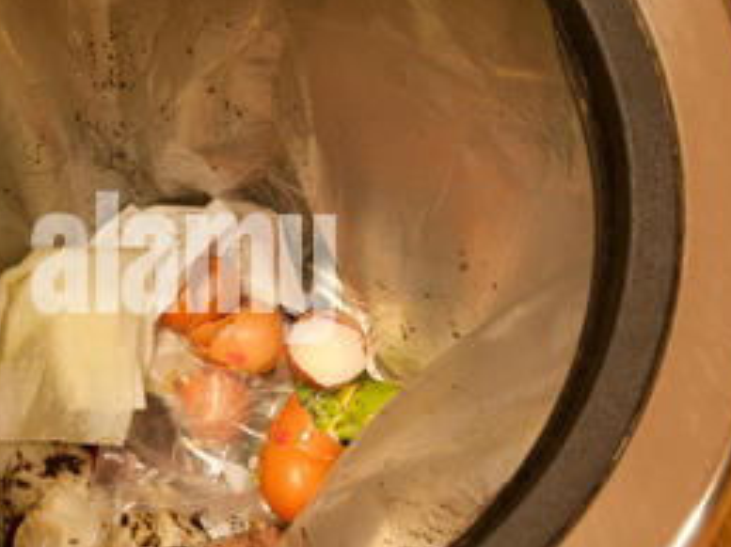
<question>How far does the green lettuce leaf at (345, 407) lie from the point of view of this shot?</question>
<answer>0.737 m</answer>
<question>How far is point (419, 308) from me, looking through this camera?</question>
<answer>0.726 m</answer>
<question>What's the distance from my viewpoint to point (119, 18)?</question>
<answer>0.697 m</answer>
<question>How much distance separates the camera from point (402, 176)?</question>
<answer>0.693 m</answer>
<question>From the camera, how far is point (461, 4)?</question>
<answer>0.606 m</answer>
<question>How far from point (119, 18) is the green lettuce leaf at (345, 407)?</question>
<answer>0.230 m</answer>
